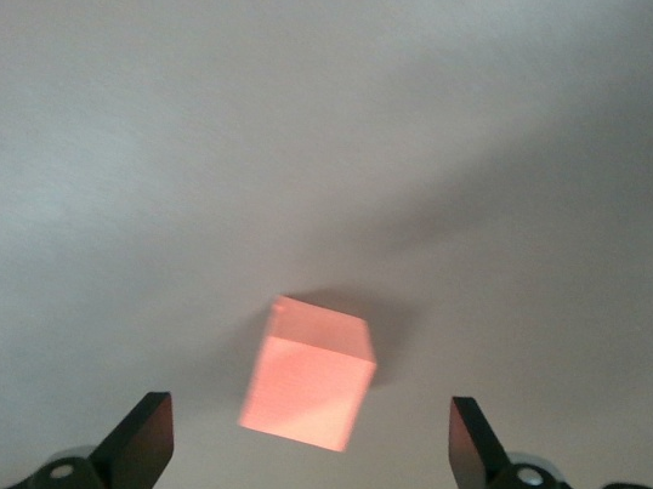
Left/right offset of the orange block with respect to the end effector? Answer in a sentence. The off-center distance of the orange block from the gripper centerline is 0.7 cm left.
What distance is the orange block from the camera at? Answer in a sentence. From where the picture was taken, the orange block is about 25.4 cm away.
